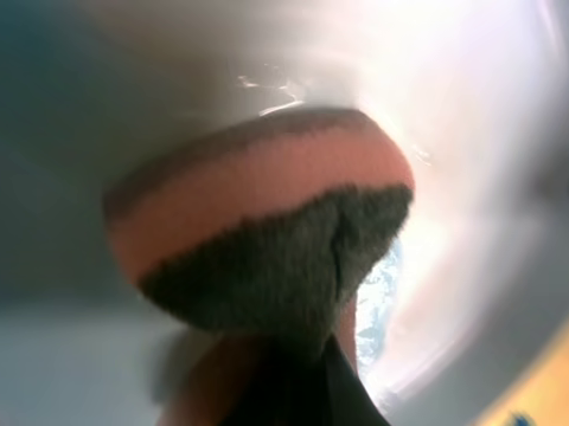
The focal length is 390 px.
[INFO] the sponge at pixel (x=267, y=224) camera distance: 7.9cm
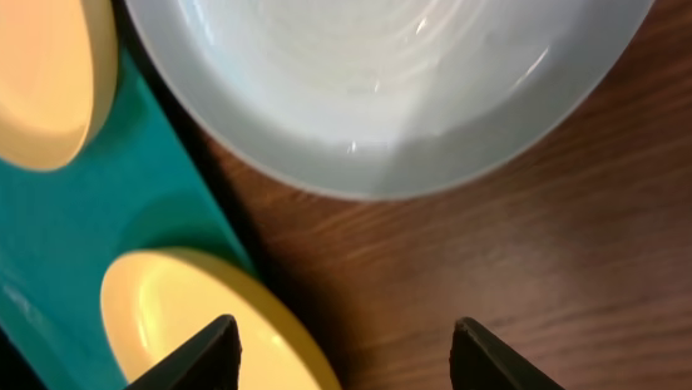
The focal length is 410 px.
[INFO] the cyan plate at pixel (x=384, y=65) camera distance: 15.4cm
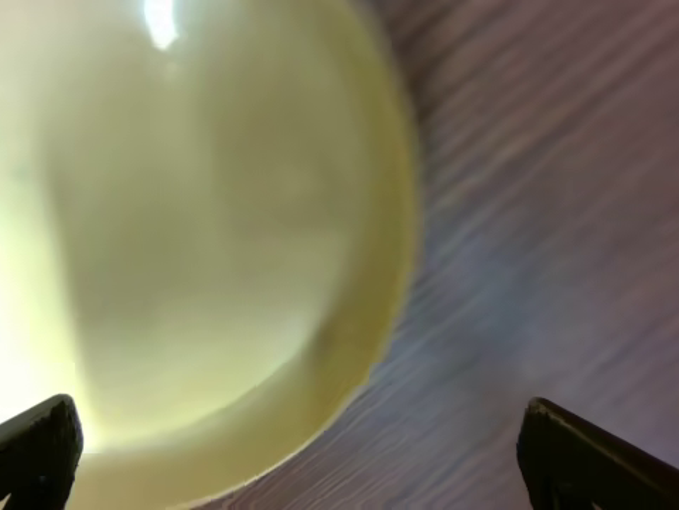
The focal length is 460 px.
[INFO] the yellow plate at pixel (x=202, y=213) camera distance: 13.3cm
